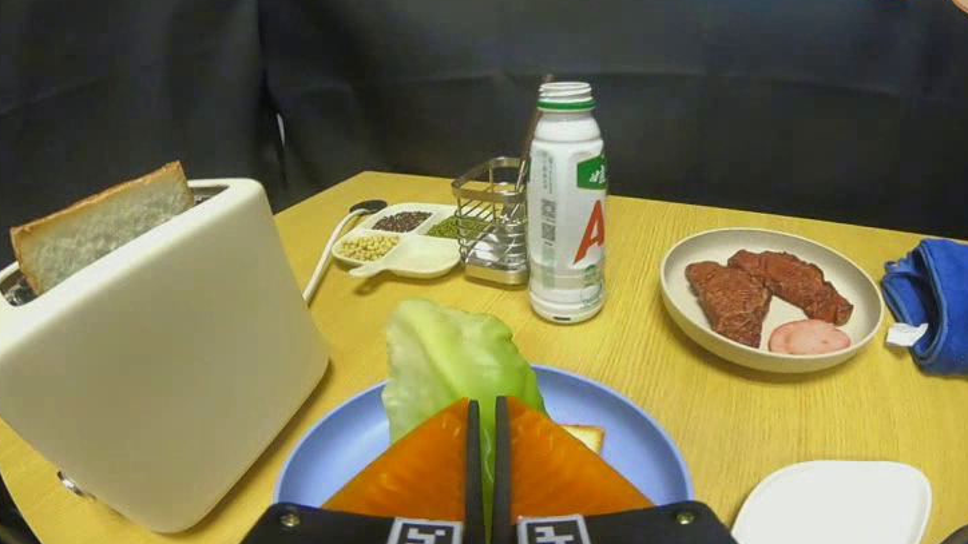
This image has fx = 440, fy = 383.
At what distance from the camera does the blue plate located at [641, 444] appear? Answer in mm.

205 mm.

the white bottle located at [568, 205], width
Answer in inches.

2.2 in.

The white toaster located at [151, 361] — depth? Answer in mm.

151 mm.

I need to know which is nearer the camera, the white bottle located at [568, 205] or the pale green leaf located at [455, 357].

The pale green leaf.

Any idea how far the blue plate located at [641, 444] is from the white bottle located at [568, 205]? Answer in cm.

18.6 cm.

